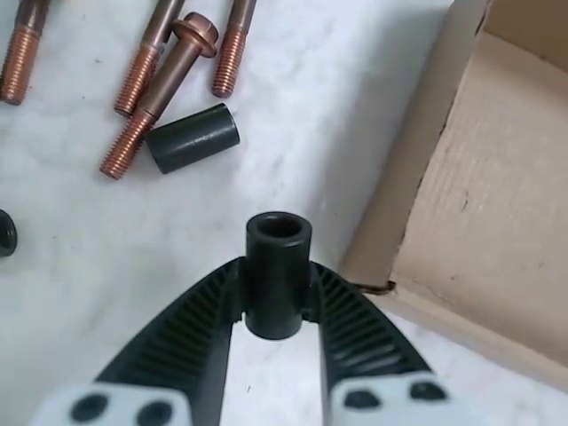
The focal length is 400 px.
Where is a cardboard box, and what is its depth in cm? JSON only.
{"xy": [497, 195], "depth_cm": 18.8}
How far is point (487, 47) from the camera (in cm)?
19.6
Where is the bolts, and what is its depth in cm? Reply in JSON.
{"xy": [163, 84], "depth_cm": 16.6}
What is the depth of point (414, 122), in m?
0.17
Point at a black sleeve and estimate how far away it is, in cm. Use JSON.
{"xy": [278, 258], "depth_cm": 11.2}
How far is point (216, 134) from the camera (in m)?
0.16
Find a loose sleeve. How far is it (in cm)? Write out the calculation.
Location: (193, 138)
Endpoints: (151, 155), (235, 121)
Apparent span = √((235 - 151)² + (155 - 121)²) = 91 px
Actual span ≈ 3.6 cm
Depth = focal length · actual span / apparent span = 400 · 3.6 / 91 = 15.8 cm
